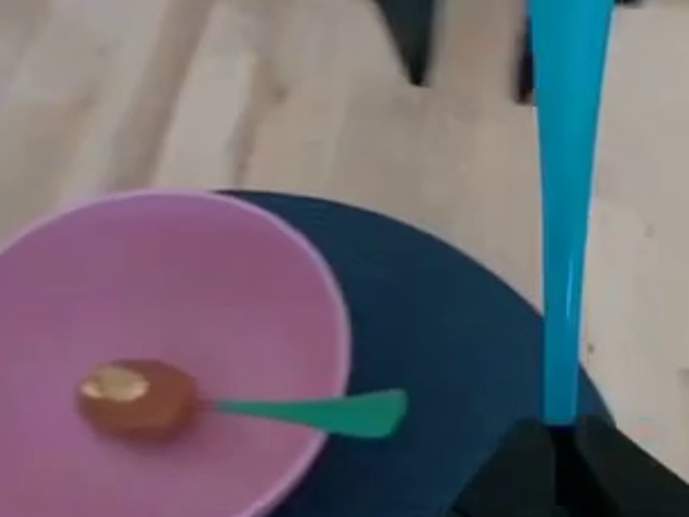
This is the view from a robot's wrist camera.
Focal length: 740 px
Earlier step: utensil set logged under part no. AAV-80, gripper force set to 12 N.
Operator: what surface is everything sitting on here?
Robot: It's a light wooden surface with visible grain, partly covered by a dark blue round mat or plate.
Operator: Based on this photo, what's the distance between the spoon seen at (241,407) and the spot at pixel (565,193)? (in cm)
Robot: The actual distance between the spoon seen at (241,407) and the spot at pixel (565,193) is close to 22 cm.
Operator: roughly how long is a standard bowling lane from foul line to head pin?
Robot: It's about 60 feet, or roughly 18.3 m.
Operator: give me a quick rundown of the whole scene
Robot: A pink bowl sits at the left on a dark blue round piece, with a green-handled utensil with a brown end resting in it. A long bright blue handle-like object runs down the right side to the black gripper fingers at the bottom. Light wood is visible behind, with a couple of blurry dark shapes at the top edge.
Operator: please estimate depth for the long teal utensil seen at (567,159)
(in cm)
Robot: In camera coordinates, the long teal utensil seen at (567,159) has a depth of 9 cm.
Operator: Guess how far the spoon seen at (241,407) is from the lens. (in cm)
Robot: The camera is separated from the spoon seen at (241,407) by 29 cm.
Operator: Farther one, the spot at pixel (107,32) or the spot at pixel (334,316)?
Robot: Comparing the spot at pixel (107,32) with the spot at pixel (334,316), the object at greater depth is the spot at pixel (107,32).
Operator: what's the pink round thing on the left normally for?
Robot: Holding or serving food
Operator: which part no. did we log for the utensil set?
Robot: AAV-80
